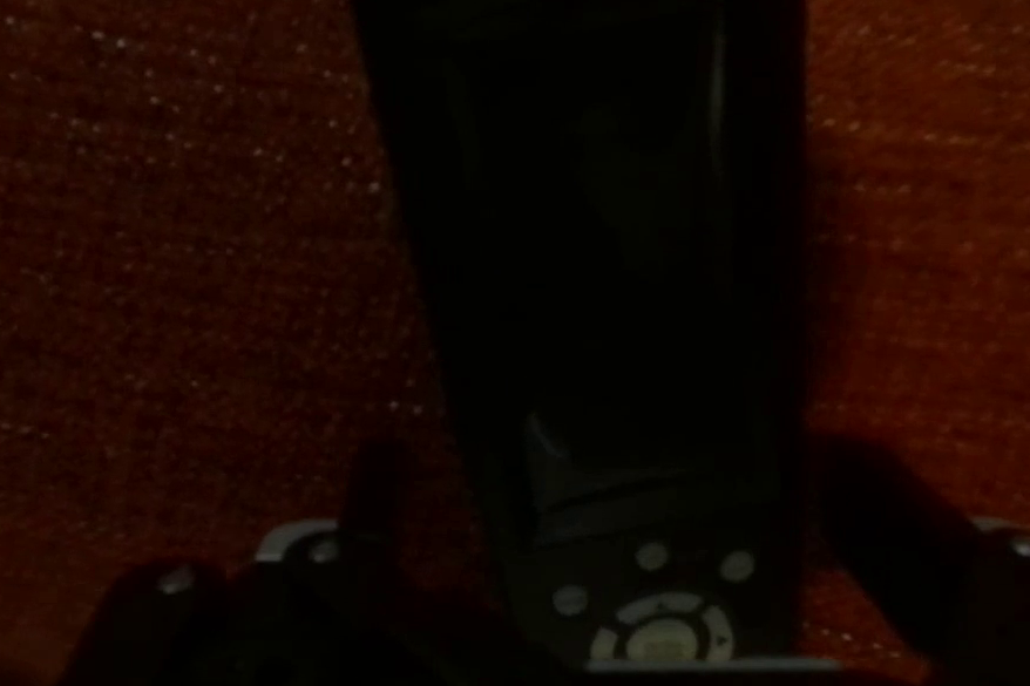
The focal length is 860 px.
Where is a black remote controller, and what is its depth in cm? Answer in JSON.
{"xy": [589, 79], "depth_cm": 11.1}
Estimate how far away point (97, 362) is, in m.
0.168
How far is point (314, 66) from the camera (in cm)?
16.2
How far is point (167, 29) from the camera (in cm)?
16.4
